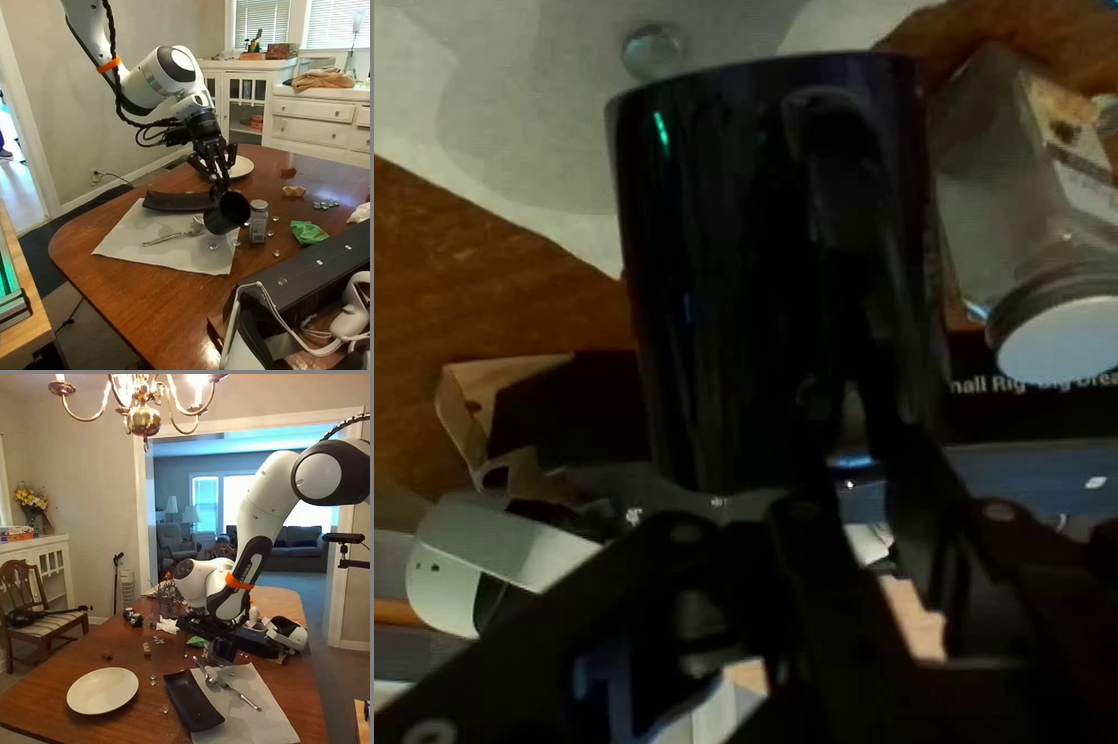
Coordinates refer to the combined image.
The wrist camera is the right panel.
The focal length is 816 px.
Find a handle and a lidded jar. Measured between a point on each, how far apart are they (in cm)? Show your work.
Handle: pixel (842, 196), depth ≈ 14.8 cm
Lidded jar: pixel (1031, 223), depth ≈ 22.4 cm
Offset in the image plane ≈ 6.6 cm
Depth offset = 22.4 - 14.8 = 7.6 cm
Distance = √(offset in the image plane² + depth offset²) = √(6.6² + 7.6²) = 10.1 cm
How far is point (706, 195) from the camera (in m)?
0.151
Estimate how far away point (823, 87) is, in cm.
14.5
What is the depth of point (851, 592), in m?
0.099
